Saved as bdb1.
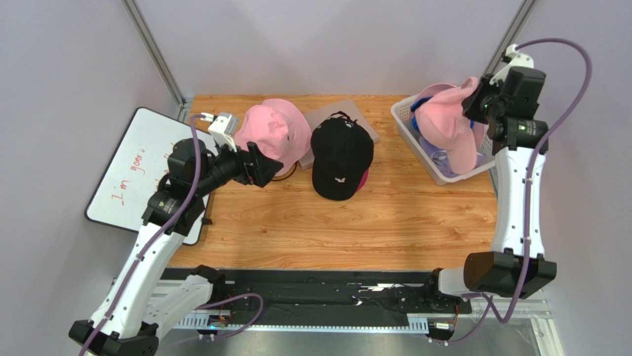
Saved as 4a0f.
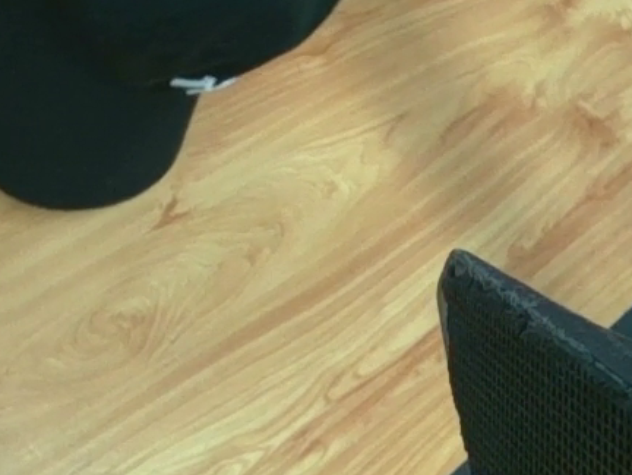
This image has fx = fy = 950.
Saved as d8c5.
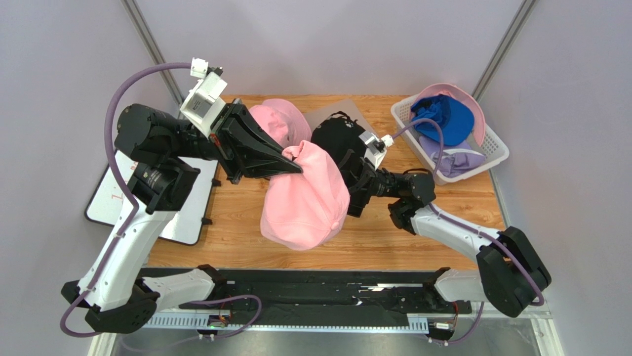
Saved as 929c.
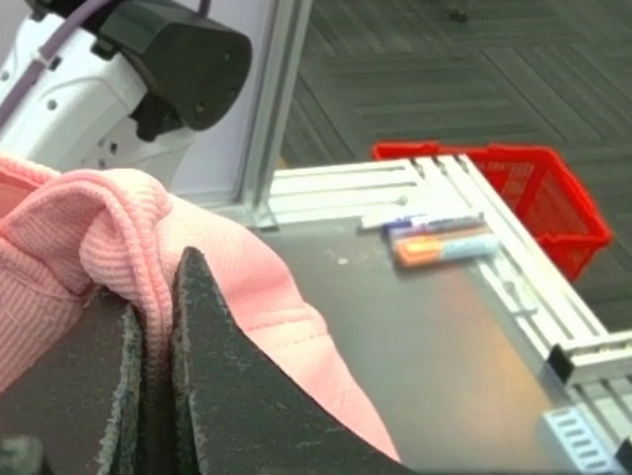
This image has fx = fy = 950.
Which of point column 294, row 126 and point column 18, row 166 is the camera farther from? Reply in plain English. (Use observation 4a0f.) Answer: It would be point column 294, row 126.
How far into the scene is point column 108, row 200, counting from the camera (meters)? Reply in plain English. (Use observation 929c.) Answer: Approximately 0.125 m.
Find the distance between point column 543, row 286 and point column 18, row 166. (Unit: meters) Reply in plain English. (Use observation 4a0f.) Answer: Close to 0.363 m.
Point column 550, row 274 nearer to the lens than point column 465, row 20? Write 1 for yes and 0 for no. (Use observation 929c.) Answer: 1
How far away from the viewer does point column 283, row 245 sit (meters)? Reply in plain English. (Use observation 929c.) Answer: It's roughly 1.021 m from the lens.
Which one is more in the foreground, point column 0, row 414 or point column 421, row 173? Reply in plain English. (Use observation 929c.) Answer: That's point column 0, row 414.
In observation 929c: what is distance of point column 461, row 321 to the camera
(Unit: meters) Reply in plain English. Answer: Maybe 0.992 m.
